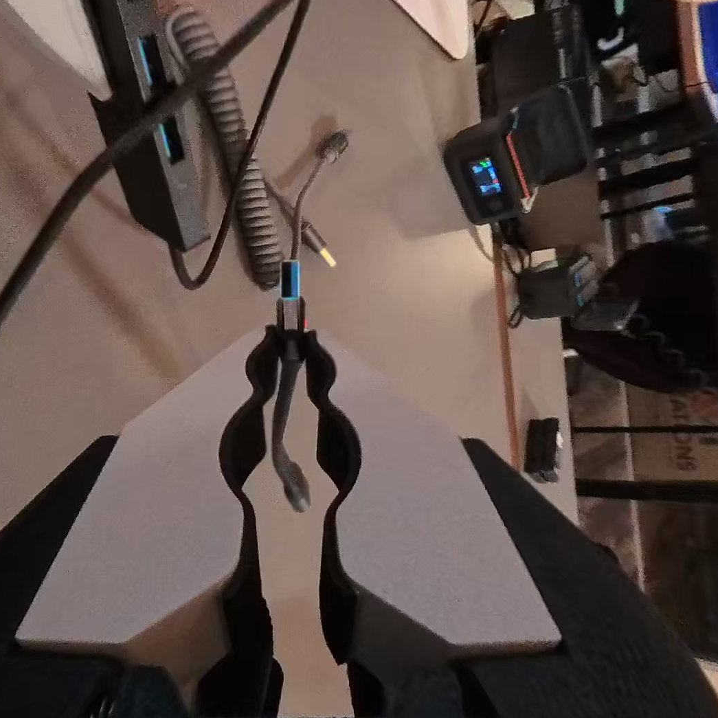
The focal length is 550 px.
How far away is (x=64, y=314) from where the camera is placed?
0.208 m

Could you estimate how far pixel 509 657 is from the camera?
6.4 centimetres

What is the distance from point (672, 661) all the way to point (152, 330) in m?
0.223

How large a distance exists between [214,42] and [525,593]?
0.911 ft

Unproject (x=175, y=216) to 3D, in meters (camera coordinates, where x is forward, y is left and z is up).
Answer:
(0.164, 0.057, 0.043)

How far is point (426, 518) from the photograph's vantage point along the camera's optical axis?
0.081 metres

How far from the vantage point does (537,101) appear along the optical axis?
0.481 meters

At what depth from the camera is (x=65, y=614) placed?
62mm

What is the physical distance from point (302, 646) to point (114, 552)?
0.863ft

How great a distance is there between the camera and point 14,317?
0.193m

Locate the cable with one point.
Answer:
[280, 424]

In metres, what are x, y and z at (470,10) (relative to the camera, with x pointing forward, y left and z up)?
(0.591, -0.105, 0.347)

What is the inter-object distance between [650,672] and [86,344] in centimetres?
21.3

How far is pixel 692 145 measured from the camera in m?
1.616

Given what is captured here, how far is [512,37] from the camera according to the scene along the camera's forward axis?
25.32 inches

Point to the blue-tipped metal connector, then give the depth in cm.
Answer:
(291, 279), 13.8 cm
